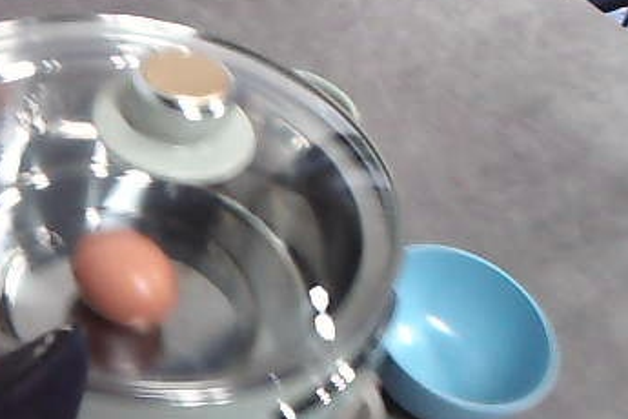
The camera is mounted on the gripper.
Would you need to add to the blue plate at (472, 354)'s x-coordinate to reach the centre's x?
no
If this photo were cropped to just its right half, would most of the lid survive the crop?
no
Suppose the lens faces south horizontally: is the lid more to the east or west of the image centre?
east
